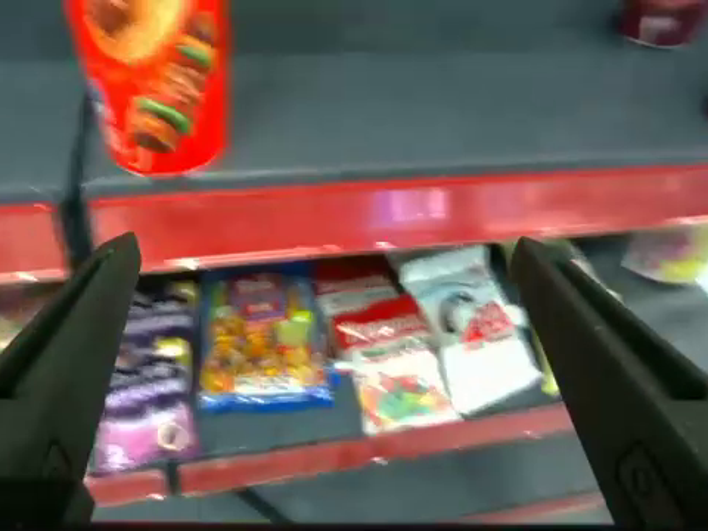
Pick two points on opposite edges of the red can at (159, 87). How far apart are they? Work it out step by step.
Actual size ~ 6.0 cm
Edge pixels: (96, 87), (227, 87)
Size in pixels = 227 - 96 = 131 px
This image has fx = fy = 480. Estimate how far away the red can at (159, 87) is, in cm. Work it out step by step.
Distance = focal length * actual size / size in pixels = 480 * 6.0 / 131 = 22.0 cm
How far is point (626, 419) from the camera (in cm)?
8.2
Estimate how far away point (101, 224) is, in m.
0.235
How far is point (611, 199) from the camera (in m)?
0.292
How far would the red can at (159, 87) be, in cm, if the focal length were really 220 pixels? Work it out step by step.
Distance = focal length * actual size / size in pixels = 220 * 6.0 / 131 = 10.1 cm
